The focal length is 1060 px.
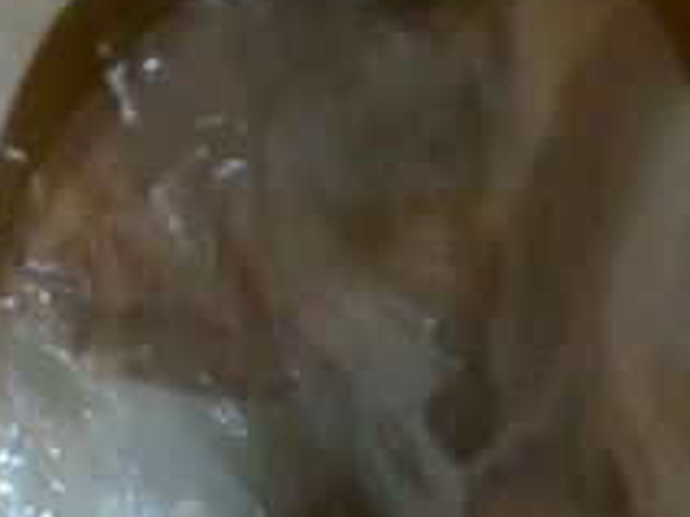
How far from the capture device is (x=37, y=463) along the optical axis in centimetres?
11.5

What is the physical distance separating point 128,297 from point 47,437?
0.063 ft

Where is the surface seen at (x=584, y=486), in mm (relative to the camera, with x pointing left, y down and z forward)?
(-24, 23, 102)

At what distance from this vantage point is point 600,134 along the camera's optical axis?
3.79 inches

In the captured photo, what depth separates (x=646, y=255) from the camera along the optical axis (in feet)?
0.319

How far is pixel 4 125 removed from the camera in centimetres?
10.9

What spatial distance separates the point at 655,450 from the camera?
100mm

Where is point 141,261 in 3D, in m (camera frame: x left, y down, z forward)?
(0.020, 0.001, 0.108)

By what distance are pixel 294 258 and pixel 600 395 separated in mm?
33

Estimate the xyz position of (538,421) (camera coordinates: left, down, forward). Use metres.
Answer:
(-0.019, 0.016, 0.102)

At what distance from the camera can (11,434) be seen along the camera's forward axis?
0.115 meters

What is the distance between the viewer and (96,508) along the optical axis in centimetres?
11.4

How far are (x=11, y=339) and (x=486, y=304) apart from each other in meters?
0.051

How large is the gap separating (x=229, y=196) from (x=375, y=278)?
1.6cm

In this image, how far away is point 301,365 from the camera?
0.106 metres

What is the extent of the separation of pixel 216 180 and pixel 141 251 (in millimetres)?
11

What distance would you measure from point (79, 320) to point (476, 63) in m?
0.048

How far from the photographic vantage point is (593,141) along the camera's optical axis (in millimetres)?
97
